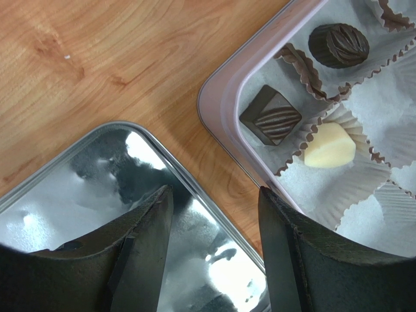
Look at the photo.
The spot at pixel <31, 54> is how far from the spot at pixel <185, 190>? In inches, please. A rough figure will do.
Approx. 4 in.
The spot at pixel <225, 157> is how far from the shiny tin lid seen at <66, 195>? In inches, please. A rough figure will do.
Approx. 4 in.
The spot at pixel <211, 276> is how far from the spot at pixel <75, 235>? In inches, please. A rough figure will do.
Approx. 4 in.
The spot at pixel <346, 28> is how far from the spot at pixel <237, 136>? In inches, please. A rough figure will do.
Approx. 4 in.
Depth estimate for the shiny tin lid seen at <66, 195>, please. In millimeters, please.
Approx. 155 mm.
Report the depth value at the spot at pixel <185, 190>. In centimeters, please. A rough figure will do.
Approx. 17 cm.
